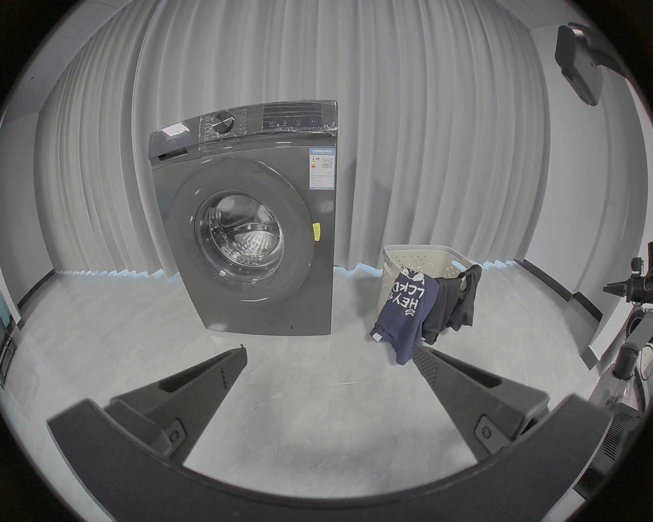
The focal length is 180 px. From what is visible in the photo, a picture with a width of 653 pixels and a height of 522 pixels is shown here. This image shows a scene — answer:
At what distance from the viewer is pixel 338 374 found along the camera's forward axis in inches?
23.36

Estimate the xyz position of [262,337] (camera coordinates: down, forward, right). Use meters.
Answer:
(0.343, 0.732, -0.287)

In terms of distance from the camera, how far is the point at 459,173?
95.8cm

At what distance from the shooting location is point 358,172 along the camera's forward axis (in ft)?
3.023

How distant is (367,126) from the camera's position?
83.3 centimetres

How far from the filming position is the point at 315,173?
0.438 metres

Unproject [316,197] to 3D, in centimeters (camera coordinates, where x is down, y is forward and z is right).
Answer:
(-17.5, 46.9, -2.8)

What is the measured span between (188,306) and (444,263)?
4.725ft

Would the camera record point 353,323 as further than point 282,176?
Yes

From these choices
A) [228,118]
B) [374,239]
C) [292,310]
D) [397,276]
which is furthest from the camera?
[374,239]

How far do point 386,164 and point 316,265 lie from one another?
787 millimetres

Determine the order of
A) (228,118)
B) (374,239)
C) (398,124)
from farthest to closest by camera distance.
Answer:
(374,239) → (398,124) → (228,118)

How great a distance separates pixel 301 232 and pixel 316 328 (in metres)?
0.418

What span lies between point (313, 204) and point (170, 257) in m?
1.283

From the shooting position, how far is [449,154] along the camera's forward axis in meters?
0.871

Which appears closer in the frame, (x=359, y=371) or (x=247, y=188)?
(x=247, y=188)

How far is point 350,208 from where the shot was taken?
104.8cm

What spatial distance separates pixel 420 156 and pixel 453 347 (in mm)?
1050

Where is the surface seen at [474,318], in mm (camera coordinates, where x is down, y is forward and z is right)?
(328, 794, 838)

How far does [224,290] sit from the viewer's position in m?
0.607

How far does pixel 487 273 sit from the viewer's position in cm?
122.6

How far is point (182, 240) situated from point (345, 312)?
786 millimetres

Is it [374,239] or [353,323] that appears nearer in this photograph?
[353,323]
